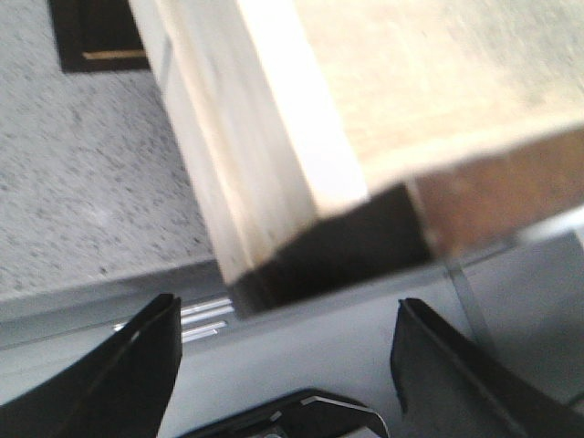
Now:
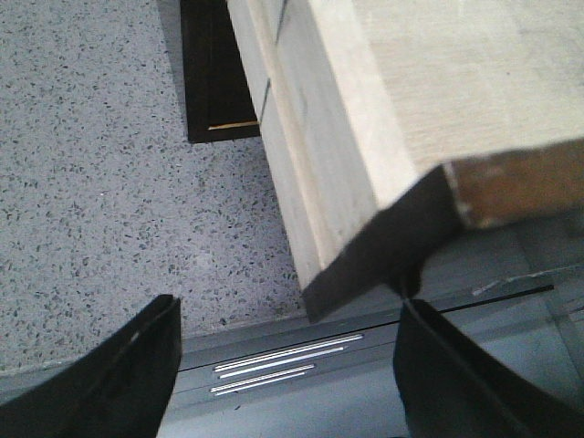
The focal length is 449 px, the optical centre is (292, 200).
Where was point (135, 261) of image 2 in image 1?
out of view
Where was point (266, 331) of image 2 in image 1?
[155, 281]
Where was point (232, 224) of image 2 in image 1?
[114, 166]
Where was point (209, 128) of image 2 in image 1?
[86, 56]
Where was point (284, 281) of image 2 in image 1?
[173, 228]
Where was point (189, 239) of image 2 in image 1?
[62, 181]
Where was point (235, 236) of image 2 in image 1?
[118, 179]
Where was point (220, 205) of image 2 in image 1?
[100, 144]
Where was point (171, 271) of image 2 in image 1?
[40, 216]
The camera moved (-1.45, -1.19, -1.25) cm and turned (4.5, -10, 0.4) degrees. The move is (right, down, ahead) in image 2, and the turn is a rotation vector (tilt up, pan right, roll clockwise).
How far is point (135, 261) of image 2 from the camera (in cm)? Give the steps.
Match in image 1: out of view, so can't triangulate
Depth ≈ 23.3 cm
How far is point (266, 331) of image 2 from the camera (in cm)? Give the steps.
Match in image 1: (155, 281)
Lens distortion: small
With the camera's turn undone = (155, 281) rotated by (-4.5, 10, -0.4) degrees = (236, 315)
Parallax in x = 236 - 266 = -30 px
Pixels from centre = 236 - 292 = -56 px
Depth = (focal length · move right - pixels from centre · move ahead) / parallax = (449 · (-1.45) - (-56) · (-1.25)) / (-30) = (-651.05 - 70) / (-30) = -721.05 / (-30) = 24.0 cm
